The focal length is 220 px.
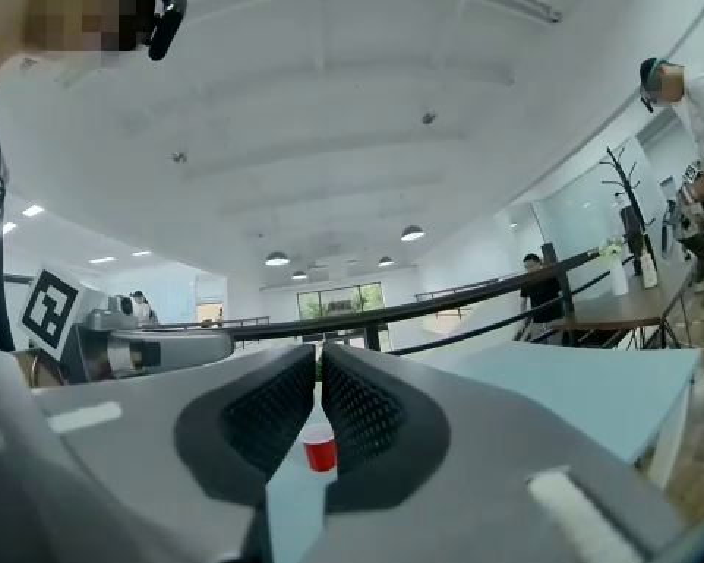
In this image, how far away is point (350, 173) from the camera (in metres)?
4.079

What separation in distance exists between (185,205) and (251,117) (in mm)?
2334

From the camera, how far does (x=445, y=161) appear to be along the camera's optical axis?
416.2 cm

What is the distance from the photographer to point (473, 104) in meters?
2.717

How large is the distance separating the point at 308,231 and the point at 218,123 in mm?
4034

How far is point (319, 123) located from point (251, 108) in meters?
1.030

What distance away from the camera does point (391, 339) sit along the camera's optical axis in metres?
8.178

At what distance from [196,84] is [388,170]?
3.699m

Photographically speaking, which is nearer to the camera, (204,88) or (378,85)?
(204,88)

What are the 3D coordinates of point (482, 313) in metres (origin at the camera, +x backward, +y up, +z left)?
(-2.734, -0.449, -1.656)

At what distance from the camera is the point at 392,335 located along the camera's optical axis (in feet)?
26.954

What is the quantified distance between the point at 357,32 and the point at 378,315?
2.715 meters

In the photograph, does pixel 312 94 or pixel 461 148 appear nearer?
pixel 312 94

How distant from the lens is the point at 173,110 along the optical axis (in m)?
1.679

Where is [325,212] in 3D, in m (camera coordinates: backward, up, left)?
(-5.327, 1.715, 0.642)

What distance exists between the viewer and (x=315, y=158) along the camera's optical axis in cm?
343.2

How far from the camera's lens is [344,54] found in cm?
168.7

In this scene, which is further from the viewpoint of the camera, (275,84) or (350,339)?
(350,339)

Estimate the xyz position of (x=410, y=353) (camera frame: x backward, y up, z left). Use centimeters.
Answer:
(-118.1, -38.1, -31.0)

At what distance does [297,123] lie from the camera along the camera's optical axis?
8.540ft

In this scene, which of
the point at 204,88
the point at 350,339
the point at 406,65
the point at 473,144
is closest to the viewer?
the point at 204,88

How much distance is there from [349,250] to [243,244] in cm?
332.9

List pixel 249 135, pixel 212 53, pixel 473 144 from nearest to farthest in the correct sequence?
1. pixel 212 53
2. pixel 249 135
3. pixel 473 144
